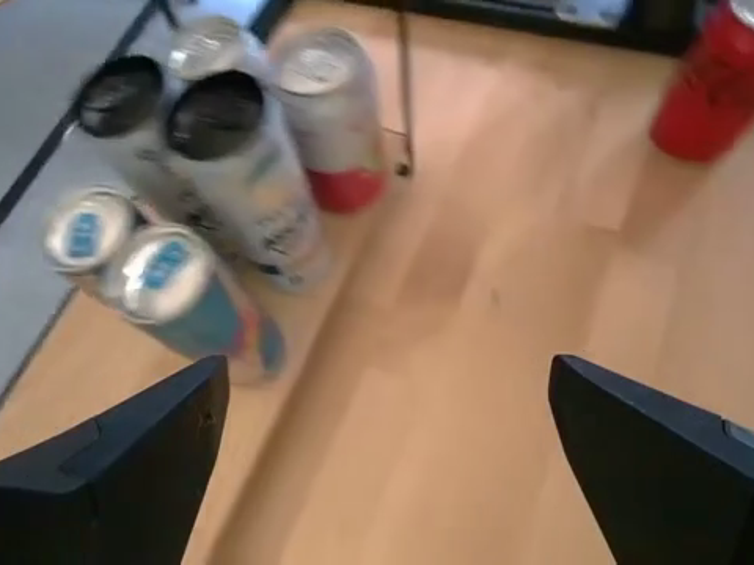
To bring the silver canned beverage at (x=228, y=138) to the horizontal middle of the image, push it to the right.
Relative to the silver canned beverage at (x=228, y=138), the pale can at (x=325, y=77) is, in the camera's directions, 4.4 centimeters to the right, 4.9 centimeters up and 5.0 centimeters forward.
